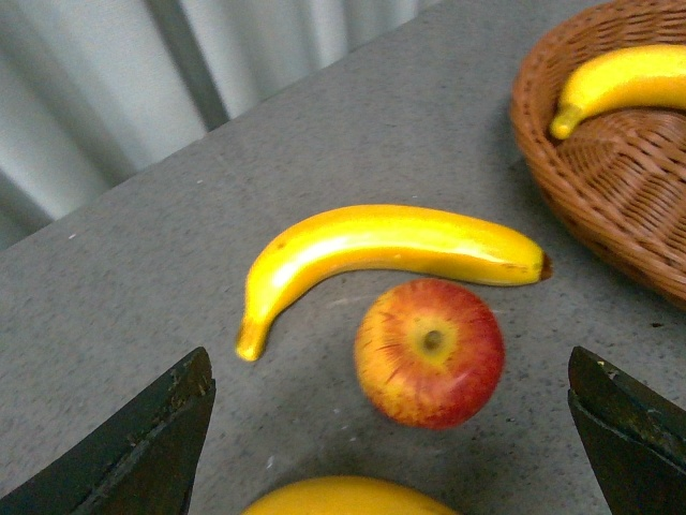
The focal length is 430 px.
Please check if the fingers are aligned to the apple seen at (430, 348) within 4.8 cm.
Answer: nope
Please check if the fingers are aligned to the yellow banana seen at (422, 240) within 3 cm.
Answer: nope
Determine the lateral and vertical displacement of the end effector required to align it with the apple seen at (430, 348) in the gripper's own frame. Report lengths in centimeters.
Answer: right 3.0; down 5.7
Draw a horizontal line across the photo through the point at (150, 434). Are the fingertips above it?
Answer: yep
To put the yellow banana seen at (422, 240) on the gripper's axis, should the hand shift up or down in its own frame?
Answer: down
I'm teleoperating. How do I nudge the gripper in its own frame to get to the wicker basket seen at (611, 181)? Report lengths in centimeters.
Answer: right 17.2; down 2.6; forward 19.7
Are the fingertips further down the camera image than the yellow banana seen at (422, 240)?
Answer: yep
